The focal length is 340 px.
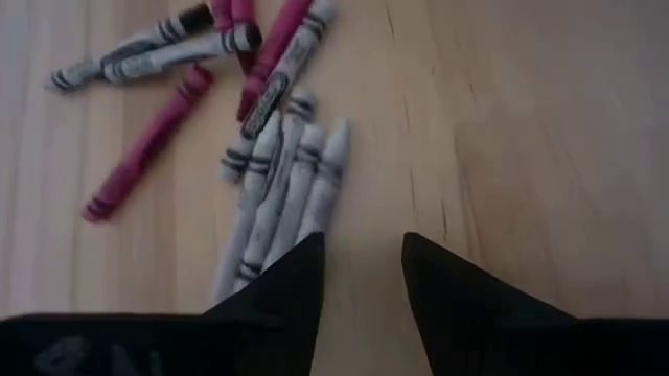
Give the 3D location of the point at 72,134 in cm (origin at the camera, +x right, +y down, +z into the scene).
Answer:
(-12.5, -2.7, 15.9)

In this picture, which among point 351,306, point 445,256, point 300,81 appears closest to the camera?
point 445,256

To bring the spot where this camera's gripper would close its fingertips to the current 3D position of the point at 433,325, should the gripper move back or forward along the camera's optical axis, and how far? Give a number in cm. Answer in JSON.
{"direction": "back", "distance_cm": 2.6}

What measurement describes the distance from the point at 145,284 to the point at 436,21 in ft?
0.491

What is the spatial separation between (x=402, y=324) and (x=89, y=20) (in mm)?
207

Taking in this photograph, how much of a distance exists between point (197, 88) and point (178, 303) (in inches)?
3.39

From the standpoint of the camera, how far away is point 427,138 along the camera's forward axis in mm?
116

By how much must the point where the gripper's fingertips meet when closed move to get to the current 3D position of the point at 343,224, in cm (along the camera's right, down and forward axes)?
(-0.8, -0.8, 0.7)

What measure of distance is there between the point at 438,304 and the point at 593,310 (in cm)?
5.1

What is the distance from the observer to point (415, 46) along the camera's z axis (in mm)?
124

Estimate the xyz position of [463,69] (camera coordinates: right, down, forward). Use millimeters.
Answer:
(44, -42, 118)

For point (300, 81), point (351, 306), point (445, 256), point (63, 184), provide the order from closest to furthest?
1. point (445, 256)
2. point (351, 306)
3. point (300, 81)
4. point (63, 184)

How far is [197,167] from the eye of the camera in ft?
0.450

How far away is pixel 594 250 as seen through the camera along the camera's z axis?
0.318 feet

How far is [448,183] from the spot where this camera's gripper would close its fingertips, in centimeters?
3.4

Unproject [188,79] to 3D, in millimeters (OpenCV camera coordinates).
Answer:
(-61, -46, 139)

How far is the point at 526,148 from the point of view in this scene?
0.107 m

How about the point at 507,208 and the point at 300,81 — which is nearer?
the point at 507,208

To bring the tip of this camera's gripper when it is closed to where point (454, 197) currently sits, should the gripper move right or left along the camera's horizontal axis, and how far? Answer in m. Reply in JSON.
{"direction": "right", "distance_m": 0.028}

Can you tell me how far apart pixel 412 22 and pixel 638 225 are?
98 millimetres

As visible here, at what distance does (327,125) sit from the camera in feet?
0.414

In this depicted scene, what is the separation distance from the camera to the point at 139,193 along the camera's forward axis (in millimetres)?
142

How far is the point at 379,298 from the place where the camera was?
0.109m

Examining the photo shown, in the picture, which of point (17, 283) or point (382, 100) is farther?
point (17, 283)

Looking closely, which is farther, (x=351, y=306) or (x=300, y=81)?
(x=300, y=81)

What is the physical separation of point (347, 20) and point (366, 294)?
0.340ft

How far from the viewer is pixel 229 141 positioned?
0.445ft
